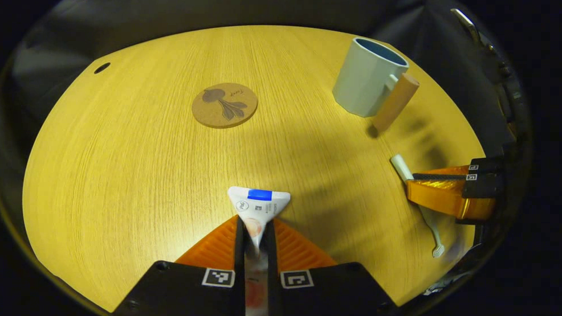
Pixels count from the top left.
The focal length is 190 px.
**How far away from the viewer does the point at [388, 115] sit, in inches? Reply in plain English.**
The point at [388, 115] is at a depth of 6.6 in.

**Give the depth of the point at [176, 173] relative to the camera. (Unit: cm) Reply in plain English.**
From where the picture was taken, the point at [176, 173] is about 16.1 cm away.

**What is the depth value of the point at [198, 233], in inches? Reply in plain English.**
The point at [198, 233] sits 5.4 in from the camera.

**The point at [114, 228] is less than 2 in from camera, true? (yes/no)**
no

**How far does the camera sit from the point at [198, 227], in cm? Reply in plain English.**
From the lens, the point at [198, 227] is about 14.0 cm away.

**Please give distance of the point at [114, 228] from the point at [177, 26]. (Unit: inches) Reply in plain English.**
The point at [114, 228] and the point at [177, 26] sit about 22.3 in from each other.

